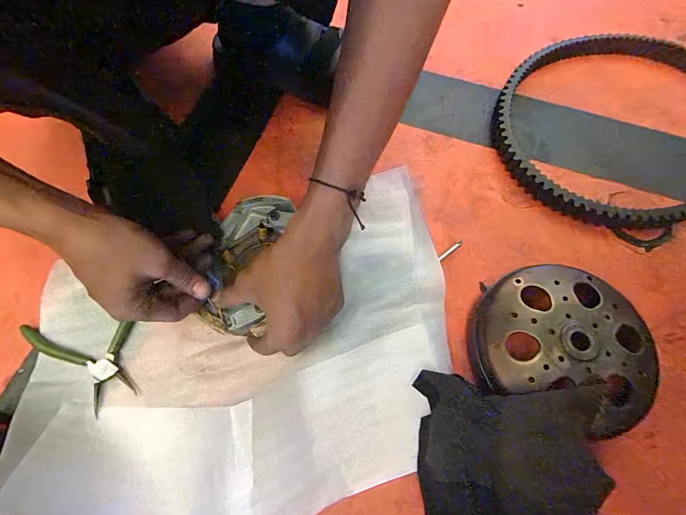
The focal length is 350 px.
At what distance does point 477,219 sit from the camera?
1.324 ft

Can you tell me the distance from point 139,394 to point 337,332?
7.68 inches

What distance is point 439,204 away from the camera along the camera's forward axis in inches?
16.28

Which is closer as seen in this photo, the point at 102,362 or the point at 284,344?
the point at 284,344

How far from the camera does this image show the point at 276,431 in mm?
316

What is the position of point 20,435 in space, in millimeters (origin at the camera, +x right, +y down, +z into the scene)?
(-260, 143, 281)

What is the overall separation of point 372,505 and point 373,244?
23.7cm

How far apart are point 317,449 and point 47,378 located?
0.856 feet

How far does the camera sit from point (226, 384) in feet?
1.102

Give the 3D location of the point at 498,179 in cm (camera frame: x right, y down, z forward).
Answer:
(19.1, -9.6, 43.0)

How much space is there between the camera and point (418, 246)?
1.155ft

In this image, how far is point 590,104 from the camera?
1.863 feet

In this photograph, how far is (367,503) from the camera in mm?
308

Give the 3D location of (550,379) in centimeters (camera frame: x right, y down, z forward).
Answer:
(17.5, 10.3, 29.5)

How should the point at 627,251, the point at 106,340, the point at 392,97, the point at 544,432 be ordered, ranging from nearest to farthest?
the point at 392,97 → the point at 544,432 → the point at 106,340 → the point at 627,251

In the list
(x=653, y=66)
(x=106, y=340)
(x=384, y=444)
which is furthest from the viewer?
(x=653, y=66)

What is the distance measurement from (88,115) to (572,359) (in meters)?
0.543

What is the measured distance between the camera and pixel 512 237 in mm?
397

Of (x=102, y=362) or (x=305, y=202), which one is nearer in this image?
(x=305, y=202)

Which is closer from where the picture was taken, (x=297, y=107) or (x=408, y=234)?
(x=408, y=234)

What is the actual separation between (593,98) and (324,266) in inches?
22.50

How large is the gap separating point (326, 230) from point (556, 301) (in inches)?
8.80

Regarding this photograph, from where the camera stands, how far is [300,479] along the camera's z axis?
11.58 inches
